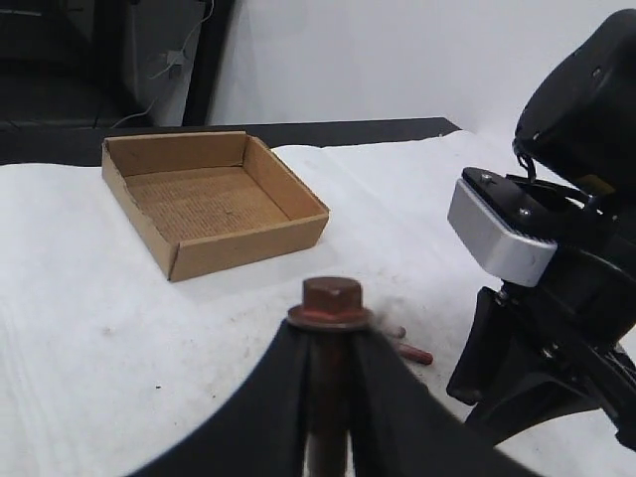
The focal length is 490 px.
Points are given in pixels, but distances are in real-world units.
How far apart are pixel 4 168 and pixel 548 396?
445mm

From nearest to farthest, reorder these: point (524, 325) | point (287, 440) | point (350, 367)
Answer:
point (287, 440), point (350, 367), point (524, 325)

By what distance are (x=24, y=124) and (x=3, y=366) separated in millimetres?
1611

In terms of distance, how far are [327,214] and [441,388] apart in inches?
7.01

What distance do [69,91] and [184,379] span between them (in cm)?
190.0

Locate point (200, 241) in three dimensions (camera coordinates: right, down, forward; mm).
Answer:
(-90, 19, 371)

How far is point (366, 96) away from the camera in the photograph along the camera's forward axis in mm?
1090

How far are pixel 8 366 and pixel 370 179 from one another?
44.5 centimetres

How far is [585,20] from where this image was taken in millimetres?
730

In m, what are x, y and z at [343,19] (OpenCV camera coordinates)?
(0.055, -0.440, 1.097)

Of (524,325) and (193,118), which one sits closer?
(524,325)

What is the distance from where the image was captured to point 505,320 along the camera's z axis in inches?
11.27

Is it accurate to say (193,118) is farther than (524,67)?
Yes

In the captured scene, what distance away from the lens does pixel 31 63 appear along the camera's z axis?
6.210 feet

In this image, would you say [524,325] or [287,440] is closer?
[287,440]

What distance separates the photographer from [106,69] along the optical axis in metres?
2.017

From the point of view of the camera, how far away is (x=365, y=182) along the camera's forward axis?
2.044ft

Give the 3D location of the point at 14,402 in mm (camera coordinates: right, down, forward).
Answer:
(-170, 104, 276)

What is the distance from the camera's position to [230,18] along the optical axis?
55.82 inches

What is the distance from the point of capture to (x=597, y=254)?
21.7 centimetres

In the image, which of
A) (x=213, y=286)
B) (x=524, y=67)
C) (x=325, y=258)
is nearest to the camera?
(x=213, y=286)

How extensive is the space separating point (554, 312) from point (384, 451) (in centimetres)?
19.6

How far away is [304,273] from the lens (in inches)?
17.45
